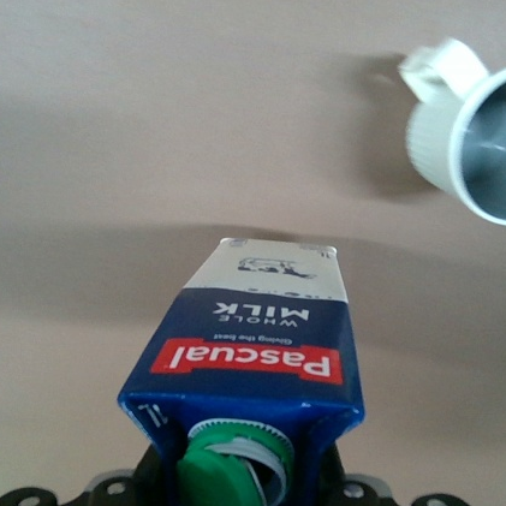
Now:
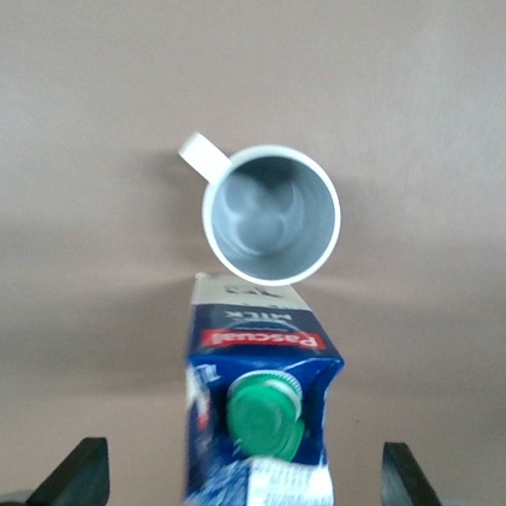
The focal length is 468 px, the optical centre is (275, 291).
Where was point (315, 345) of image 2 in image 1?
moved
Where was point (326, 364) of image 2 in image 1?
moved
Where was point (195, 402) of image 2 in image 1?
moved
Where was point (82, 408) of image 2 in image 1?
hidden
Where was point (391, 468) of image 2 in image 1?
on the gripper
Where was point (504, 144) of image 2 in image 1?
out of view
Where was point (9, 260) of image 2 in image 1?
[184, 166]
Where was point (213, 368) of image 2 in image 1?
moved
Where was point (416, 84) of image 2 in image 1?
out of view
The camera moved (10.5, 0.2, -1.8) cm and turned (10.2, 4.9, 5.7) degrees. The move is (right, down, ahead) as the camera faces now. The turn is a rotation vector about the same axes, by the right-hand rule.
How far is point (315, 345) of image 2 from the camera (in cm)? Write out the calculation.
In image 1: it moved, so can't triangulate
Depth ≈ 21.1 cm
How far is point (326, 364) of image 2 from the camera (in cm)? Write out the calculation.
In image 1: it moved, so can't triangulate
Depth ≈ 19.5 cm
